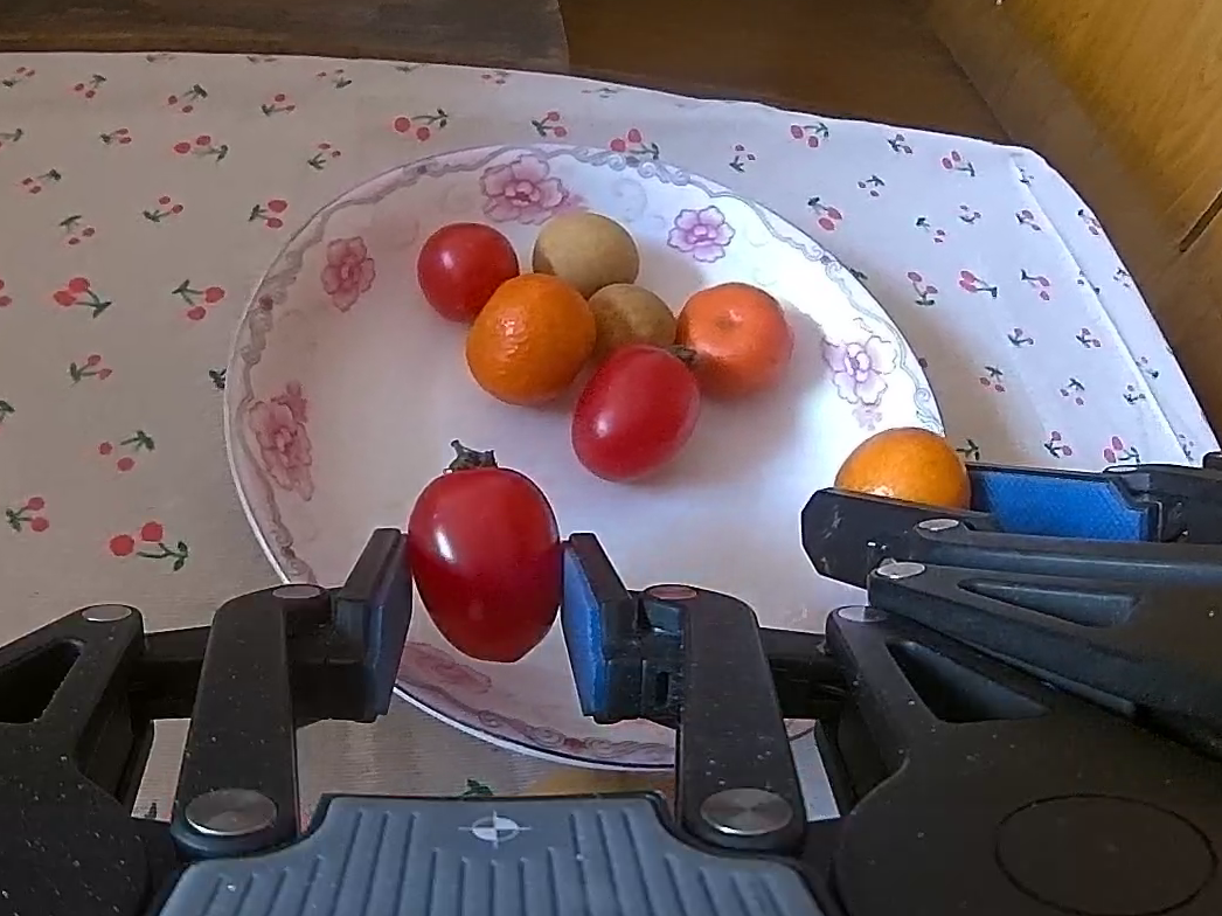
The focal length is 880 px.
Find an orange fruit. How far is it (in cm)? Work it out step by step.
Location: (532, 334)
Opposite edges: (490, 394), (570, 285)
Span in pixels = sqrt((570 - 490)^2 + (394 - 285)^2) = 135 px
Actual span: about 3.5 cm
Depth = focal length * actual span / span in pixels = 880 * 3.5 / 135 = 22.8 cm
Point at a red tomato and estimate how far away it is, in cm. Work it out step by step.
Location: (467, 261)
Opposite edges: (428, 302), (497, 231)
Span in pixels = sqrt((497 - 428)^2 + (302 - 231)^2) = 99 px
Actual span: about 2.7 cm
Depth = focal length * actual span / span in pixels = 880 * 2.7 / 99 = 24.0 cm
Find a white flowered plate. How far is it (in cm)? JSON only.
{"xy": [351, 397], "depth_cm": 22.4}
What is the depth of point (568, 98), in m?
0.333
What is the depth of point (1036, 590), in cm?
9.2
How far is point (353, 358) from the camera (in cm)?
23.0
